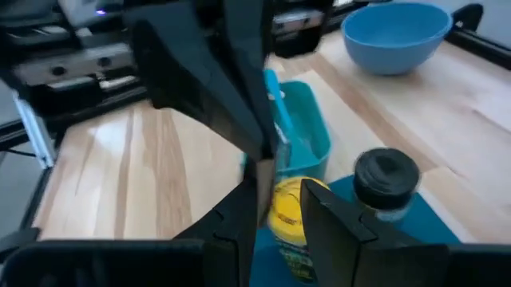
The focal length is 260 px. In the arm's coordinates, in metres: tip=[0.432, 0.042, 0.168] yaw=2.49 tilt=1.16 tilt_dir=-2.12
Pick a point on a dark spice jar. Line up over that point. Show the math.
Dark spice jar: pixel (387, 172)
Where the gripper would land: (280, 188)
Offset right in the image ≈ 0.069 m
Offset up in the image ≈ 0.053 m
Image right, in the arm's axes = (cos(yaw), sin(yaw)) = (cos(2.49), sin(2.49)) = (-0.795, 0.606)
Image up, in the arm's axes = (-sin(yaw), cos(yaw)) = (-0.606, -0.795)
Move = offset right · image right + offset up · image up = 0.069 · (-0.795, 0.606) + 0.053 · (-0.606, -0.795) = (-0.087, 0.000) m
Goal = tip + move = (0.432, 0.042) + (-0.087, 0.000) = (0.345, 0.042) m
Length of the move = √((-0.087)² + 0.000²) = 0.087 m
Already lined up (within 0.02 m)? 0.087 ≥ 0.02, so no
